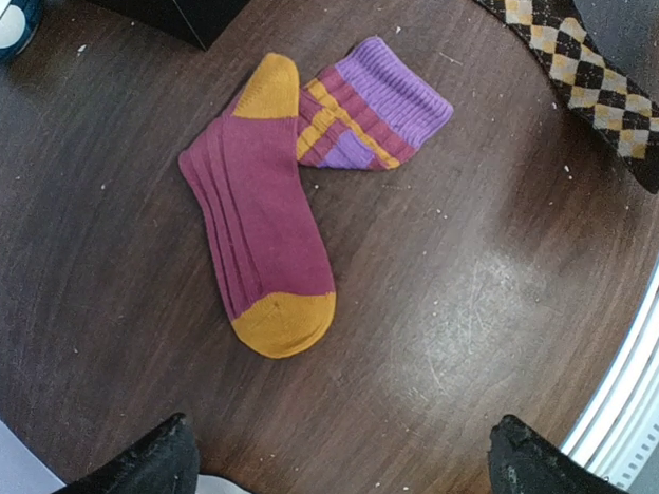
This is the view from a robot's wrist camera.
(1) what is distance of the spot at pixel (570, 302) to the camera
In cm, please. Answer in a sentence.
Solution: The spot at pixel (570, 302) has a depth from the camera of 21.7 cm.
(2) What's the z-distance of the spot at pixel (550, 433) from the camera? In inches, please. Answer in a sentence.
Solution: Looking through the camera, the spot at pixel (550, 433) is about 8.5 in away.
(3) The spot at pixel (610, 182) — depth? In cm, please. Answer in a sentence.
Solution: In camera coordinates, the spot at pixel (610, 182) has a depth of 21.8 cm.
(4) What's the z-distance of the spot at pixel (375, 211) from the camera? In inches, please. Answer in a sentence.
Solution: The depth of the spot at pixel (375, 211) is 8.7 in.
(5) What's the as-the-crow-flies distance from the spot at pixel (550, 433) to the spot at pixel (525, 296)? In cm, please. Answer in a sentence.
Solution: The real-world distance between the spot at pixel (550, 433) and the spot at pixel (525, 296) is approximately 11.8 cm.
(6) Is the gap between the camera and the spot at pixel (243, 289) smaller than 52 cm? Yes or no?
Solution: yes
